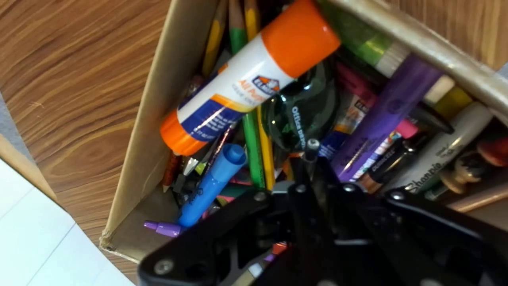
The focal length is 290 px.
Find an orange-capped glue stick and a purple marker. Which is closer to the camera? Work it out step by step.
Orange-capped glue stick: at (250, 79), depth ≈ 13.1 cm
Purple marker: at (386, 115), depth ≈ 15.4 cm
Depths: 13.1 < 15.4
Answer: orange-capped glue stick
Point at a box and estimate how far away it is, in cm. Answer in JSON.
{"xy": [149, 107], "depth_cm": 14.2}
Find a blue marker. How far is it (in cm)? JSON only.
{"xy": [212, 184], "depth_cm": 20.4}
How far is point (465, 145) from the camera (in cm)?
17.6
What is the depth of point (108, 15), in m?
0.228
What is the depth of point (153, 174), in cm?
23.1
